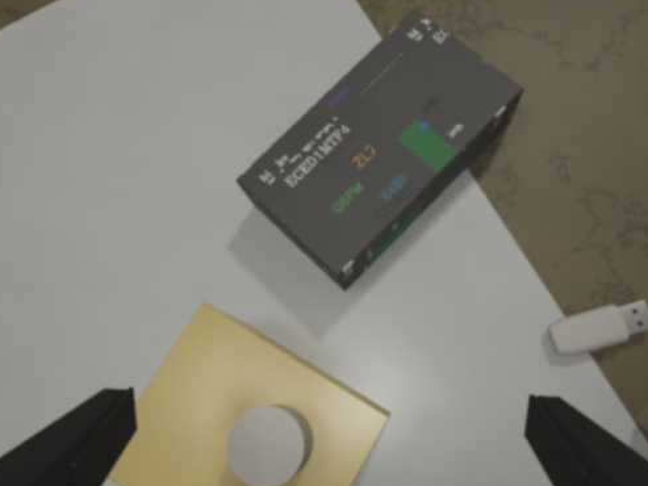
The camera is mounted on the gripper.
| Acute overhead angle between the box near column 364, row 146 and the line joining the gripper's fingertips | 46° |
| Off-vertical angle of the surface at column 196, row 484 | 90° |
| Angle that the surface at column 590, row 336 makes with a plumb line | 88° |
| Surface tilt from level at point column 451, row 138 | 0° |
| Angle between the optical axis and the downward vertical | 18° |
